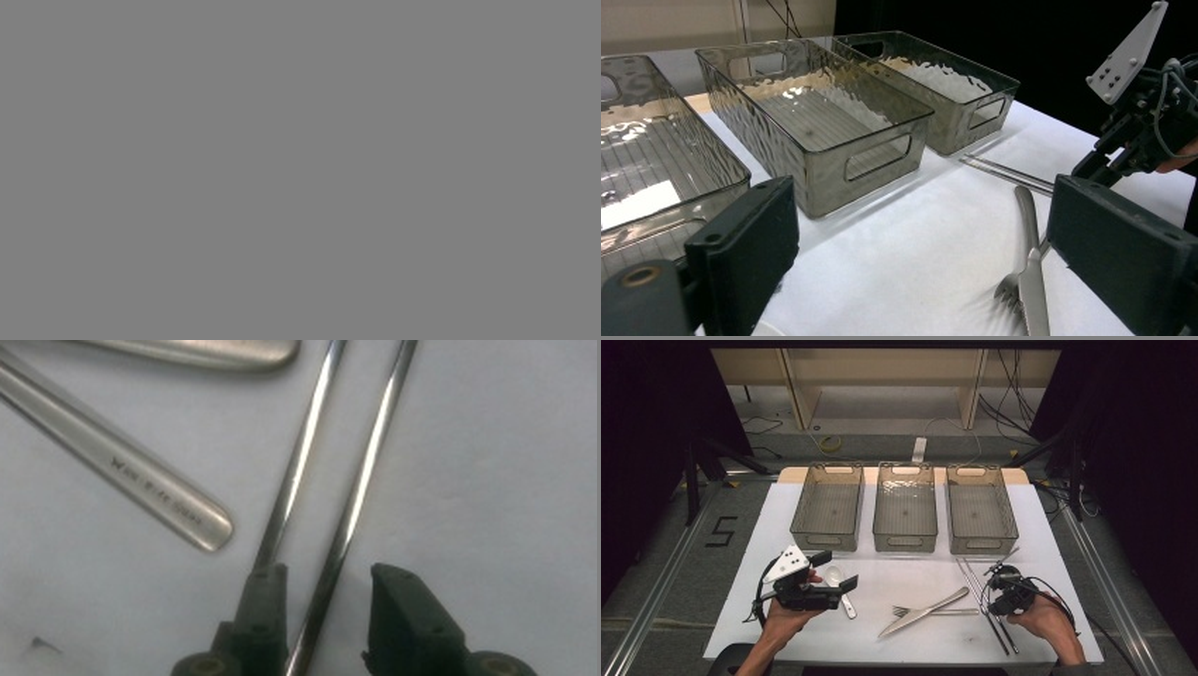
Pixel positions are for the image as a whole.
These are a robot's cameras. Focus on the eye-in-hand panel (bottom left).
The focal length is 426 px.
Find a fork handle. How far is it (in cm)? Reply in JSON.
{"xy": [133, 471], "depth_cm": 12.0}
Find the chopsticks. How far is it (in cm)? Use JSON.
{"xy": [348, 501], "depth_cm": 12.3}
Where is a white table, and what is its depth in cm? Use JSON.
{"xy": [562, 460], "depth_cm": 12.1}
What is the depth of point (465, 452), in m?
0.122
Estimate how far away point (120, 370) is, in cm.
12.0
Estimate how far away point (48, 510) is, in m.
0.124
